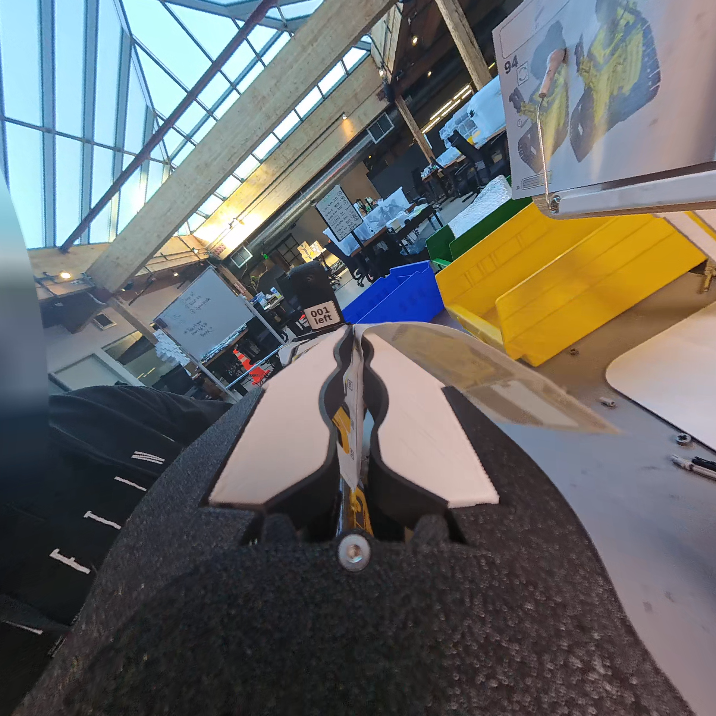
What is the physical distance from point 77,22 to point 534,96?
7237mm

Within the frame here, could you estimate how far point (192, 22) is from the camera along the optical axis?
496.3 cm

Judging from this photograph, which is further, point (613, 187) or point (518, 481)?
point (613, 187)

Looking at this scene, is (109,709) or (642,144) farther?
(642,144)

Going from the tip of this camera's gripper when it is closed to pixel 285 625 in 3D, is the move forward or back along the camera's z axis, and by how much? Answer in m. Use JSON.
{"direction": "back", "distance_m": 0.109}

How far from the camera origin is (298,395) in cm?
9.2

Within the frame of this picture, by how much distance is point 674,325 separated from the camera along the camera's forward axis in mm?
263

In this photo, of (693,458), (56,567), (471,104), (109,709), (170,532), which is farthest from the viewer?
(471,104)

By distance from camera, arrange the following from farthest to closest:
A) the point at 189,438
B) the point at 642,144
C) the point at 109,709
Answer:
the point at 189,438 → the point at 642,144 → the point at 109,709

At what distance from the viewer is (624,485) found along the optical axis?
20.2 cm

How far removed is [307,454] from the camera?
0.073 meters

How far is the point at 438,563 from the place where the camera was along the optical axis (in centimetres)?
5.0

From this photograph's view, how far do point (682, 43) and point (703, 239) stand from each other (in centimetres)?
13.2

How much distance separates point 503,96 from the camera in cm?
25.3

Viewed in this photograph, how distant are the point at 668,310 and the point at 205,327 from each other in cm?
340.5

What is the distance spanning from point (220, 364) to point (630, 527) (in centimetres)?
402.6

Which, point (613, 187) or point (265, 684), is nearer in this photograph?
point (265, 684)

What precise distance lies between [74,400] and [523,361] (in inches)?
21.66

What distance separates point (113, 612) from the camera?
4.8 cm

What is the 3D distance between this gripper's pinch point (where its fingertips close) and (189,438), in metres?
0.414

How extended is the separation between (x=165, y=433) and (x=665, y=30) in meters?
0.556

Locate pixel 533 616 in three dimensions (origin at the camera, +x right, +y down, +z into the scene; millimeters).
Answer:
(26, 38, 45)

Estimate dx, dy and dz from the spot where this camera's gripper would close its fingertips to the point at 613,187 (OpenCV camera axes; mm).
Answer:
(139, -79, 11)

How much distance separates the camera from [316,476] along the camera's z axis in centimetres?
6.8

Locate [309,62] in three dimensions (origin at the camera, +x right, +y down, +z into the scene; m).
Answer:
(-0.698, -4.234, 4.309)

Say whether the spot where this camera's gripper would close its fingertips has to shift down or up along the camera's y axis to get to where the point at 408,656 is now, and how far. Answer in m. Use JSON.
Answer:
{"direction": "down", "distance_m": 0.055}

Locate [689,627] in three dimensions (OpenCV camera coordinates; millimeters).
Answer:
(158, 128, 143)
